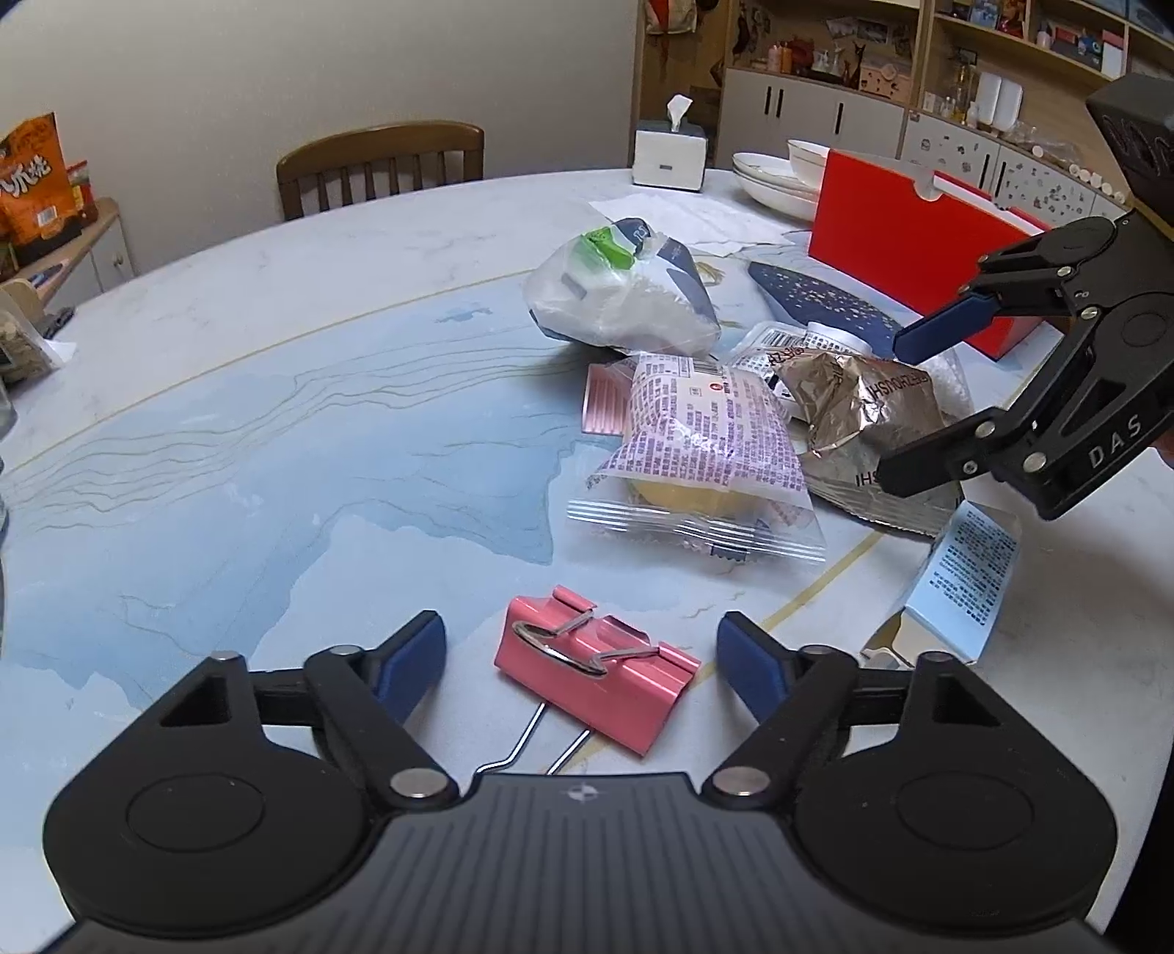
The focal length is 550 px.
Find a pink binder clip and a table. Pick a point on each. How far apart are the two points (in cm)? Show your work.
Pink binder clip: at (596, 678), depth: about 12.8 cm
Table: at (293, 410), depth: about 24.3 cm
Offset across the image: about 16.9 cm
Depth offset = 24.3 - 12.8 = 11.5 cm
Distance = sqrt(offset across the image^2 + depth offset^2) = sqrt(16.9^2 + 11.5^2) = 20.4 cm
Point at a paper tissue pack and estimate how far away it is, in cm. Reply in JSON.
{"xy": [624, 293], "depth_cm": 20.8}
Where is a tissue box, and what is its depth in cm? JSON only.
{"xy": [670, 150], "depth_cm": 55.4}
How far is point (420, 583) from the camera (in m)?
0.176
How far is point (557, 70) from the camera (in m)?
1.062
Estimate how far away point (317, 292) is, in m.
0.346
